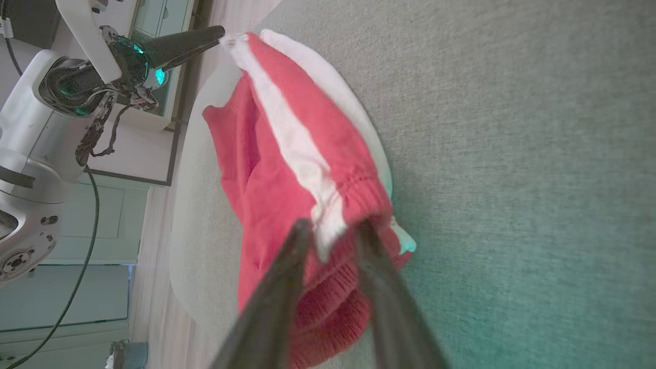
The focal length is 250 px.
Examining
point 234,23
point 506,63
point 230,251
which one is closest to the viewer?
point 506,63

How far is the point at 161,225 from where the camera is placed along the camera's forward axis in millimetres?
2221

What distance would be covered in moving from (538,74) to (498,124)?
0.93 inches

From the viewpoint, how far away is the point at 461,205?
11.6cm

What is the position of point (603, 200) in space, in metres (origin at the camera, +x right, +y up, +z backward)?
(0.095, 0.002, -0.083)

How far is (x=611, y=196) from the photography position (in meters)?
0.082

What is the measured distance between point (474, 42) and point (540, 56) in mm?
31

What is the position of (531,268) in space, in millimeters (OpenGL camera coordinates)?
(79, -25, -96)

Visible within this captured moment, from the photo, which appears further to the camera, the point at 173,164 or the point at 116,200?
the point at 116,200

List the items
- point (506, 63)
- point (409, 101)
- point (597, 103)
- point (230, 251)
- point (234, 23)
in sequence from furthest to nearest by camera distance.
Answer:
1. point (234, 23)
2. point (230, 251)
3. point (409, 101)
4. point (506, 63)
5. point (597, 103)

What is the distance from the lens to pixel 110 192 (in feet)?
8.439

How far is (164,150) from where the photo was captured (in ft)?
6.891

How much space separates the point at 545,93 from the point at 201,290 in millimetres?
423

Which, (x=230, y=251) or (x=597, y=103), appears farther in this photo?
(x=230, y=251)

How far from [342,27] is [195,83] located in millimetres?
2228

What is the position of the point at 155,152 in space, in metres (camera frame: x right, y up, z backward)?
(-1.427, 0.430, -2.057)

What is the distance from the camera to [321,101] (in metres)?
0.145

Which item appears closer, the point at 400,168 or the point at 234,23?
the point at 400,168

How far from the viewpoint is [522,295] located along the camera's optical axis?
9.7cm

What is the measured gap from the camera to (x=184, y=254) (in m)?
0.446

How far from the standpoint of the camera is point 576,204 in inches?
3.46

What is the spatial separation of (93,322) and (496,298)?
3.773 m

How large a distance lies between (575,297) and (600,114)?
6.6cm
